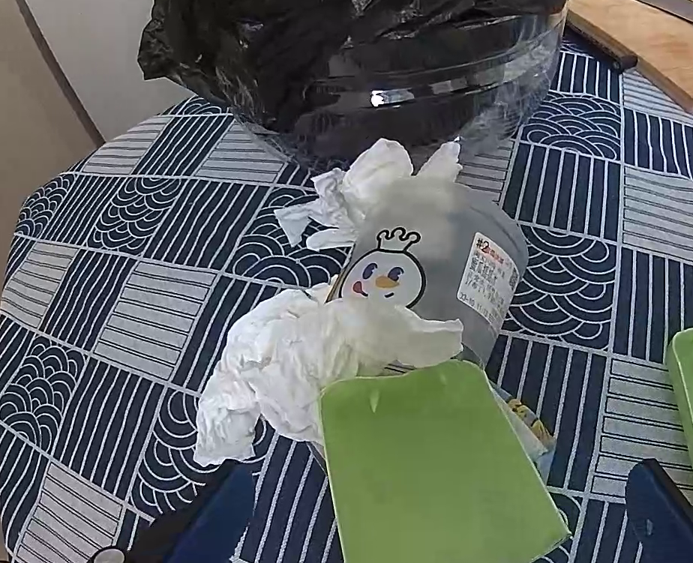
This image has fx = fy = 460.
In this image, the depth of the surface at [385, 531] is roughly 12.9cm.
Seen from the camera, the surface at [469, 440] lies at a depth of 15.2cm.
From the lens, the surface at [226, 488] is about 9.9cm away.
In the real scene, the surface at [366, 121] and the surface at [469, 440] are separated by 16.5cm, point to point.
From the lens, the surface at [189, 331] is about 26.2cm away.
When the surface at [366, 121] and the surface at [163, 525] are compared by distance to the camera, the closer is the surface at [163, 525].
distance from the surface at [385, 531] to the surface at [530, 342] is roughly 12.9cm
